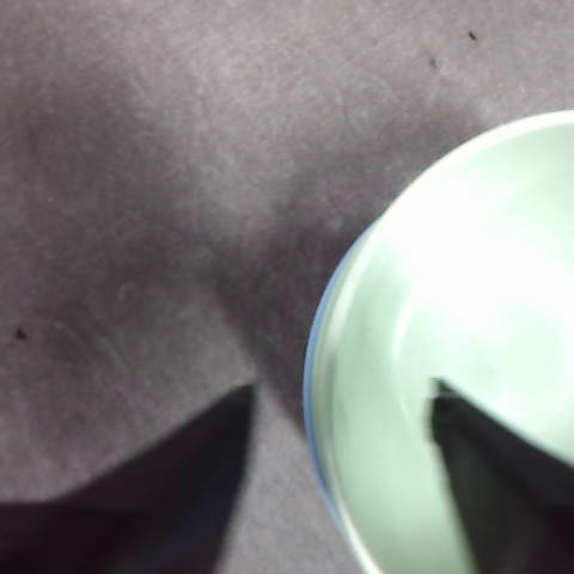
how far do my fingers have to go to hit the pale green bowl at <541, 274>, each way Roughly 3.0 inches right, 0.2 inches up and 3.2 inches forward.
